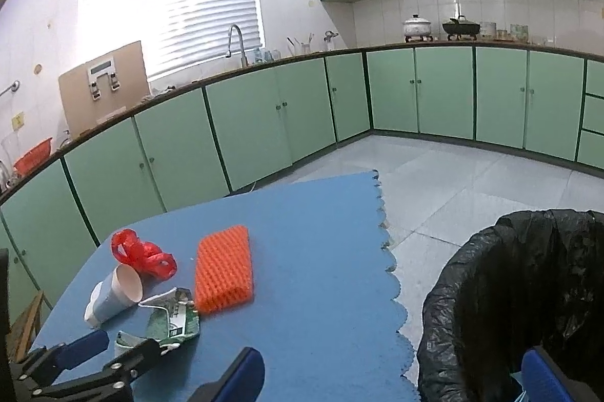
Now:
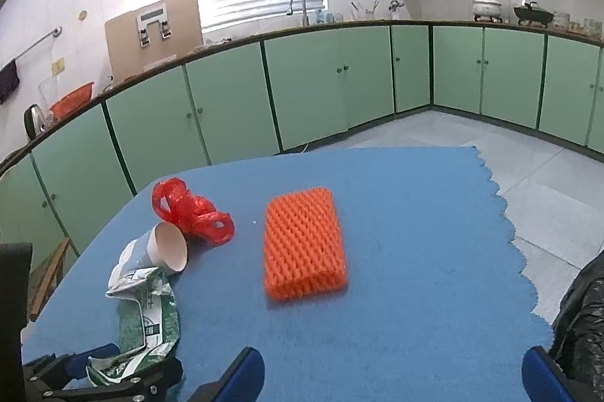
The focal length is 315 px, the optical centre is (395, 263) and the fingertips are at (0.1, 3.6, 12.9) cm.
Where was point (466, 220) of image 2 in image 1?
[352, 234]
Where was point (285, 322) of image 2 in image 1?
[210, 329]
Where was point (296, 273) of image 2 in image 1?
[215, 292]
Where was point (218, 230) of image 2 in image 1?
[164, 267]
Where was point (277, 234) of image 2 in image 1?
[204, 265]
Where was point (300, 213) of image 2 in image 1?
[221, 247]
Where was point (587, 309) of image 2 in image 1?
[435, 291]
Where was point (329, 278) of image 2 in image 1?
[240, 293]
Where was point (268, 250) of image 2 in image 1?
[197, 277]
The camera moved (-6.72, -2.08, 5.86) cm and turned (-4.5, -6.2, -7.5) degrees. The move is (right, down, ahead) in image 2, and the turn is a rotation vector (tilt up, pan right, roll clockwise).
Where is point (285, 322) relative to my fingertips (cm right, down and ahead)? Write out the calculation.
Match in image 1: (210, 329)
Lens distortion: too large to triangulate
Depth ≈ 19.9 cm
Right of the camera ≈ -7.3 cm
Down from the camera ≈ 3.9 cm
Offset = (right, down, depth) − fingertips = (-7.3, 3.9, 19.9) − (0.1, 3.6, 12.9) = (-7.4, 0.3, 7.0) cm
Between the fingers? no
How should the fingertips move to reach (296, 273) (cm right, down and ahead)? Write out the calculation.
Match in image 1: (215, 292)
Lens distortion: too large to triangulate
Depth ≈ 20.5 cm
Right of the camera ≈ -6.6 cm
Down from the camera ≈ 0.7 cm
Offset = (right, down, depth) − fingertips = (-6.6, 0.7, 20.5) − (0.1, 3.6, 12.9) = (-6.7, -2.9, 7.6) cm
Between the fingers? no
